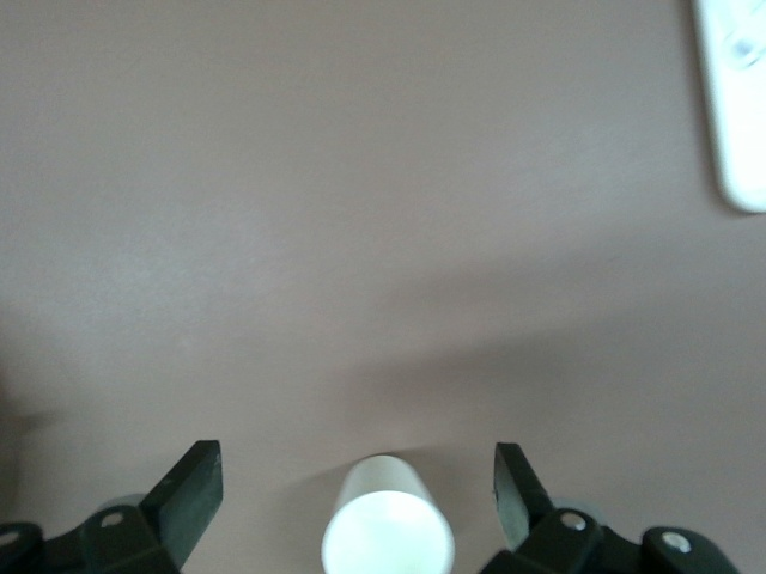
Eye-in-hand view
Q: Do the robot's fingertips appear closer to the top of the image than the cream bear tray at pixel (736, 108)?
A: no
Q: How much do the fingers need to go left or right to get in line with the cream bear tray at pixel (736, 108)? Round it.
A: 29 centimetres to the right
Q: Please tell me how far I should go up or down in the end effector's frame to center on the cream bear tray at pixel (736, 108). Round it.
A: 19 centimetres up
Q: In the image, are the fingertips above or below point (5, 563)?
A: above
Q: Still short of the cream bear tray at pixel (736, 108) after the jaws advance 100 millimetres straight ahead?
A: yes
